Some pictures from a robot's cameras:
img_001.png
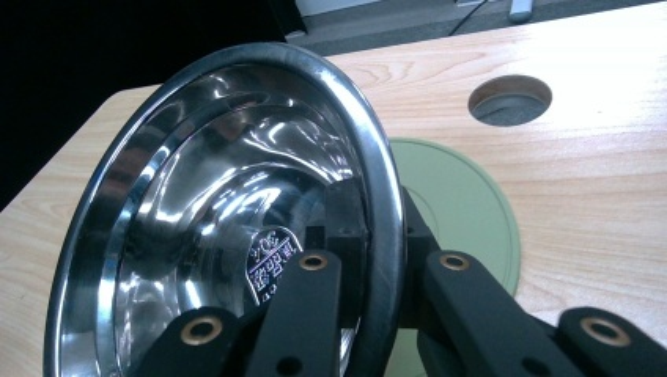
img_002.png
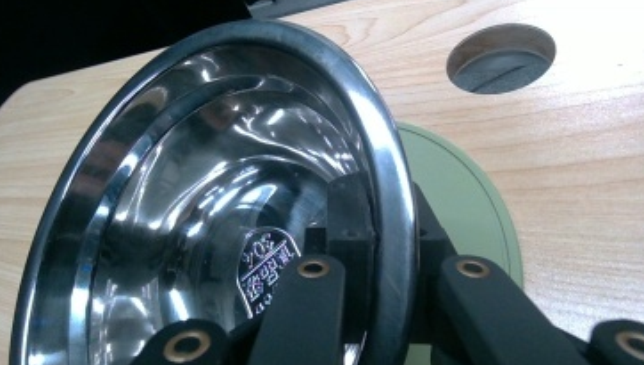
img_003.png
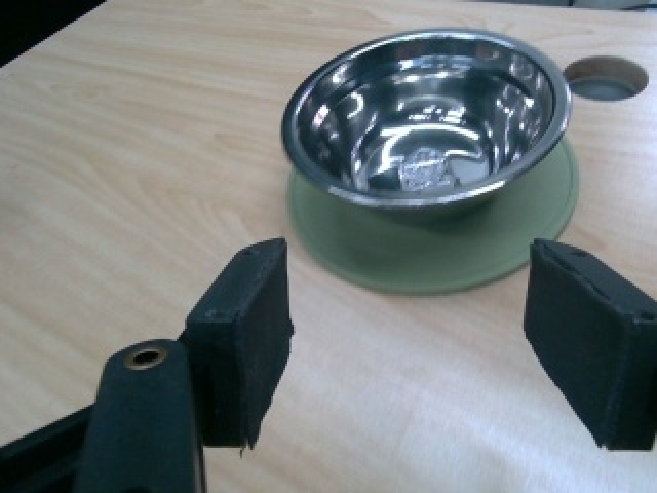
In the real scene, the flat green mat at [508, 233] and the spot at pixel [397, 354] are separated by 0.080 m, point to point.
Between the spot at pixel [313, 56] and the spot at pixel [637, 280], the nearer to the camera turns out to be the spot at pixel [637, 280].
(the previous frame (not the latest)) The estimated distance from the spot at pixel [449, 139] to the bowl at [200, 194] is 0.112 m.
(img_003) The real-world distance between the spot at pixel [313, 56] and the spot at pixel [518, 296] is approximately 0.264 m.
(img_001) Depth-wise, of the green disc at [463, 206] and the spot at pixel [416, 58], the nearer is the green disc at [463, 206].
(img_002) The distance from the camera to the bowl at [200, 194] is 0.167 m.
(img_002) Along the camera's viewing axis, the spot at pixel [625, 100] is 0.147 m out.
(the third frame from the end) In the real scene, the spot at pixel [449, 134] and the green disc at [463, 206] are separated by 0.061 m, point to point.
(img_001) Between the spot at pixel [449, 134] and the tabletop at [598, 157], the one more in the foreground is the tabletop at [598, 157].
